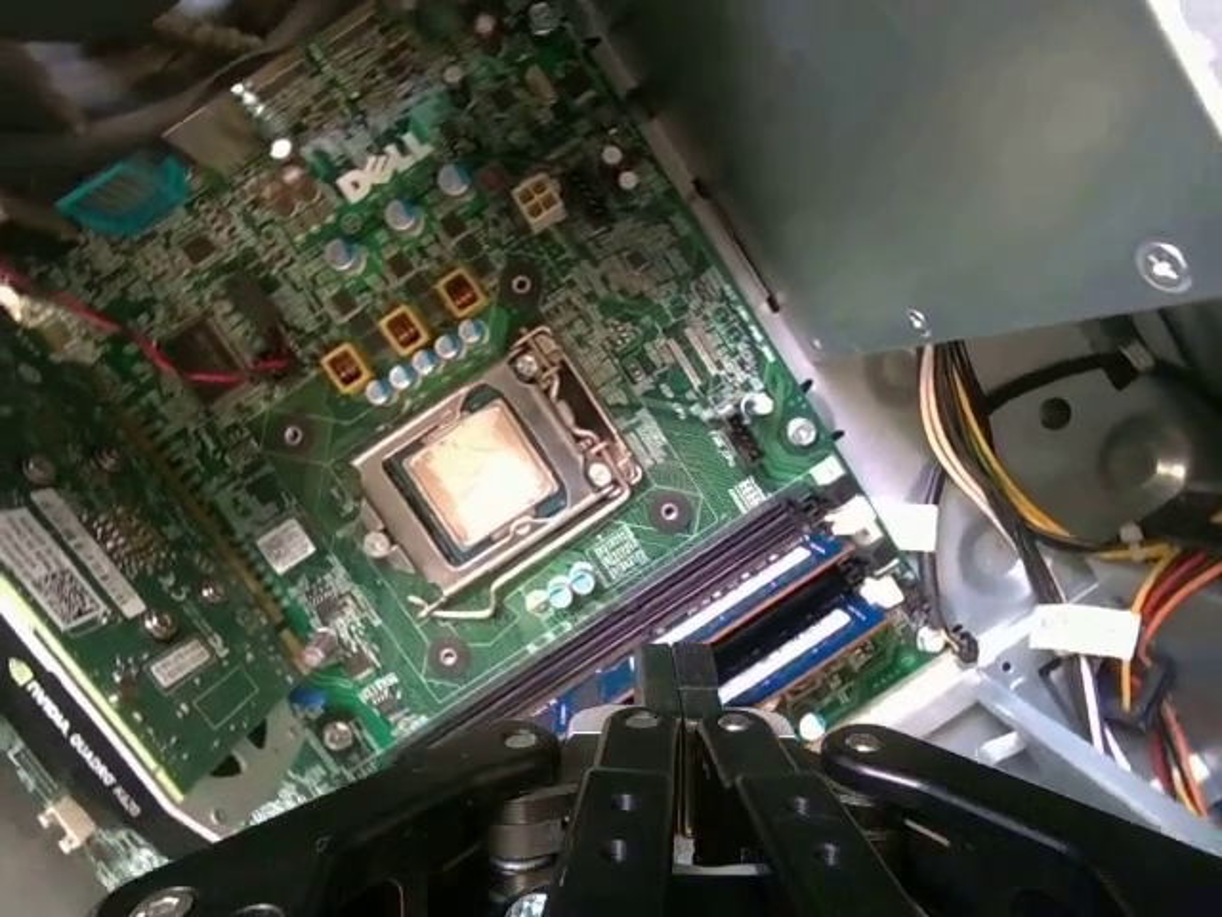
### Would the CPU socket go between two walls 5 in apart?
Yes.

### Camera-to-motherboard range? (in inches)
8.1 in.

